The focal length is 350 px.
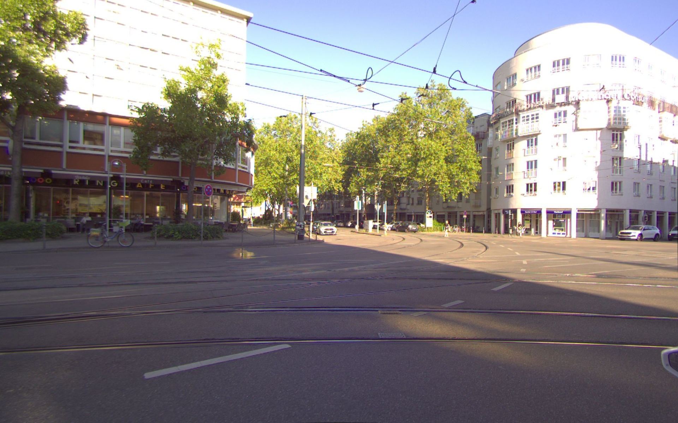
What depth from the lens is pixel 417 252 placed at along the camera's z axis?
14.7 m

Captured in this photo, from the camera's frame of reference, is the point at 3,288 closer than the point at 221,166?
Yes

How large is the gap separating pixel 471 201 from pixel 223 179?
45707 millimetres

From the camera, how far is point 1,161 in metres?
21.0

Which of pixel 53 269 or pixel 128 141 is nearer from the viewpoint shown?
pixel 53 269

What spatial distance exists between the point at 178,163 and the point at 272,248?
45.0 feet

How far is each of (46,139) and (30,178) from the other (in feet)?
10.3

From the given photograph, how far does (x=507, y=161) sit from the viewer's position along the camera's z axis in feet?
155

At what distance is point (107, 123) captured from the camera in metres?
23.7

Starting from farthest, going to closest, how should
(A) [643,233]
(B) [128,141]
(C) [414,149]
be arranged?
1. (C) [414,149]
2. (A) [643,233]
3. (B) [128,141]

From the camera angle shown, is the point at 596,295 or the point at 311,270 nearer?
the point at 596,295

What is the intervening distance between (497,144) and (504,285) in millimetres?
46407

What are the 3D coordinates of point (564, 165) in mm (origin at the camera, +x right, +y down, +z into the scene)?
(26802, -5610, 41868)

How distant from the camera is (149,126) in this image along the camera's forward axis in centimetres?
2107

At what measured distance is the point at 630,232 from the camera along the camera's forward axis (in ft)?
120

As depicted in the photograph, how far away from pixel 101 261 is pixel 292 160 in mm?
23134

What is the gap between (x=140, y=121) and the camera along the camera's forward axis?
2166 centimetres

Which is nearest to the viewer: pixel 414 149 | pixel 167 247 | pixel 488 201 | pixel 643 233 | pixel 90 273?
pixel 90 273

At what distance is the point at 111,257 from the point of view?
1140 centimetres

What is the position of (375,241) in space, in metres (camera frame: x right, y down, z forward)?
(2.23, 1.71, 22.84)

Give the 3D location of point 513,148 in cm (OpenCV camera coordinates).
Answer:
(2277, -832, 4611)

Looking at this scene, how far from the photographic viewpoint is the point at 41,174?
23.4 meters

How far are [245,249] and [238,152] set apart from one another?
1624 centimetres
